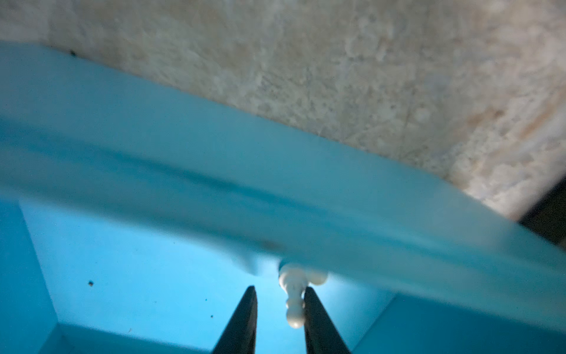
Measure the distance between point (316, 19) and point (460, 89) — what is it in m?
0.053

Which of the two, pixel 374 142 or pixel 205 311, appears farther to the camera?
pixel 205 311

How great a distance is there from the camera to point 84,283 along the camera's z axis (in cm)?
10.9

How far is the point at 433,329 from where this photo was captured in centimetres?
8.2

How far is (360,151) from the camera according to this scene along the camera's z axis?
0.077 meters

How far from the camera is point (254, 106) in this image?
71 mm

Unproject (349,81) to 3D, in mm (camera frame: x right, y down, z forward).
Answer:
(24, -32, 67)

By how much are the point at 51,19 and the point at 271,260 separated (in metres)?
0.113

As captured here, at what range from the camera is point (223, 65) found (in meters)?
0.066

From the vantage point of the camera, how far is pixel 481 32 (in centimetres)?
6.1

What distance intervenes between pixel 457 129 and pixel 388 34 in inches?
1.65

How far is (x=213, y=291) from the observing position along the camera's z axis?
0.109m

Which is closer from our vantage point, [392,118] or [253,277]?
[392,118]

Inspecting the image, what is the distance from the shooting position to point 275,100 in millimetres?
70

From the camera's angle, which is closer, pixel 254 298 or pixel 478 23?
pixel 478 23

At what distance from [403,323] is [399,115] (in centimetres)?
9.2

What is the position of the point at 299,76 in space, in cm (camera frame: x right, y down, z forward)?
(0.7, -3.3, 6.7)
